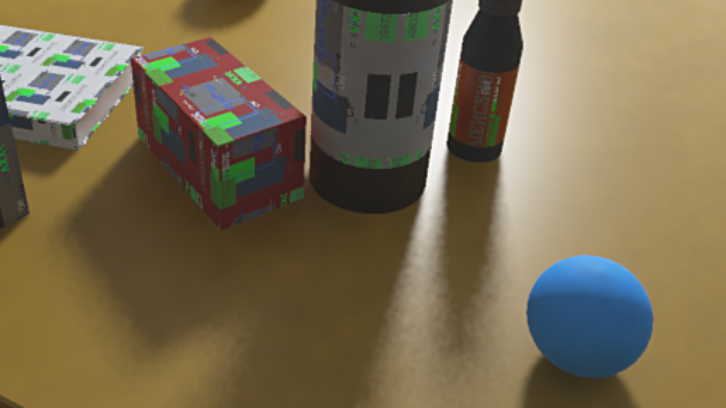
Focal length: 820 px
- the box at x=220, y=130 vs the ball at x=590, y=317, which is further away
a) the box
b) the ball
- a) the box
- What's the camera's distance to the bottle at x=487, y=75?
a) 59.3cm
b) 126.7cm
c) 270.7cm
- a) 59.3cm
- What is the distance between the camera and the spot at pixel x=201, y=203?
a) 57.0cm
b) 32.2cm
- a) 57.0cm
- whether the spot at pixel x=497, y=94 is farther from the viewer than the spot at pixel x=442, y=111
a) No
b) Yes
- a) No
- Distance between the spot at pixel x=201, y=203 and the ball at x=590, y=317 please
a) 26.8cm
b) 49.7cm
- a) 26.8cm
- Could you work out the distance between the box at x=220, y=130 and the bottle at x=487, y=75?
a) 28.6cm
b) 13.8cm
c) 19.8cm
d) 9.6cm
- c) 19.8cm
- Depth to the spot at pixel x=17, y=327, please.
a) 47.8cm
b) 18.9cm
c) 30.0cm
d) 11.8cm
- a) 47.8cm
